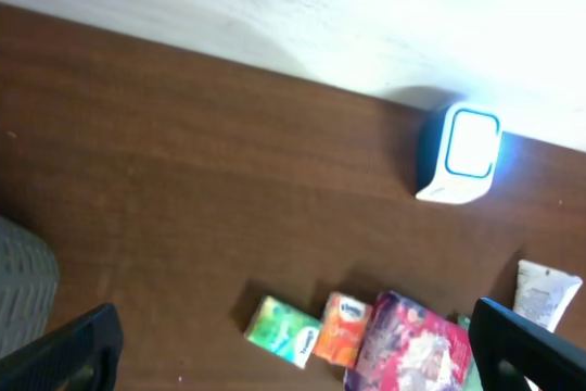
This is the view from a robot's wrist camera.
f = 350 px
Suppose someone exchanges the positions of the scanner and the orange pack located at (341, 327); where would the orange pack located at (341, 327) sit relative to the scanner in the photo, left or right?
right
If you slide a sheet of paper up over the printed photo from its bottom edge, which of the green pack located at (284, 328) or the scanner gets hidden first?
the green pack
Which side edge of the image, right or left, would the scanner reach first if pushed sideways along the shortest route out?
right
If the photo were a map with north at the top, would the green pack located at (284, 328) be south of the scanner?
yes
